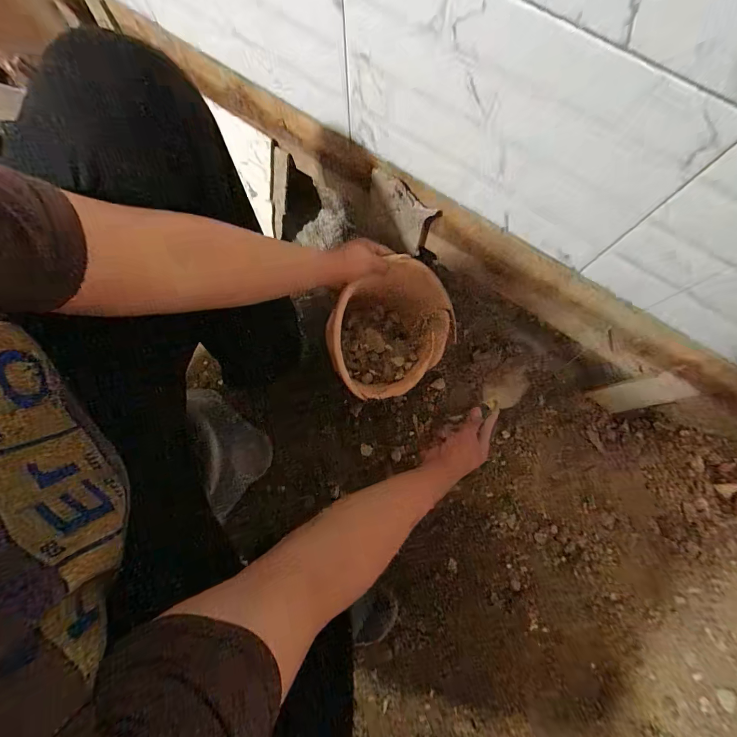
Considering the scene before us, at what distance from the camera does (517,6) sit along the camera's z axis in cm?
30.7

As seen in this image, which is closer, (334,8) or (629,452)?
(334,8)

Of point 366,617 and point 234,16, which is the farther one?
point 366,617

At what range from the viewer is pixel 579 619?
0.685 metres

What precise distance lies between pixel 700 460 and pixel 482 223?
0.667m

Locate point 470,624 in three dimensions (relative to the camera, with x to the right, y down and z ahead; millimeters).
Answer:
(188, 473, 668)

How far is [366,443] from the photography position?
75.3 centimetres

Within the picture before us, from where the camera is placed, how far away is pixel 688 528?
71.8cm

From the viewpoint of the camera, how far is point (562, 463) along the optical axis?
751 mm

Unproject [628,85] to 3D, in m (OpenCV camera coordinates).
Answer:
(0.218, -0.237, 0.304)

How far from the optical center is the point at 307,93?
0.539 m

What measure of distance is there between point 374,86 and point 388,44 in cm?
5.9

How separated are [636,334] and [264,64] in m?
0.699

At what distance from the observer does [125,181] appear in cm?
45.3

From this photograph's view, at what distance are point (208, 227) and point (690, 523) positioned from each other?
98.6 cm

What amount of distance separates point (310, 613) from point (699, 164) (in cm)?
55.6

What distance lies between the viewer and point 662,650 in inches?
26.80

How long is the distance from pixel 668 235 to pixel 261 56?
0.603 m

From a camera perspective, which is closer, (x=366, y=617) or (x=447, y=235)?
(x=447, y=235)

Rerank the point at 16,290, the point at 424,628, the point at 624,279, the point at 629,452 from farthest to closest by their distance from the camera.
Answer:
the point at 629,452, the point at 424,628, the point at 624,279, the point at 16,290

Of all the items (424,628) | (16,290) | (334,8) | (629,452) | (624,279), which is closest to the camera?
(16,290)

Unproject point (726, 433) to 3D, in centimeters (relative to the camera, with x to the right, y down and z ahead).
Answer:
(70.1, 12.7, 70.9)

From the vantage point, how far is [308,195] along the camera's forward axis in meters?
0.815
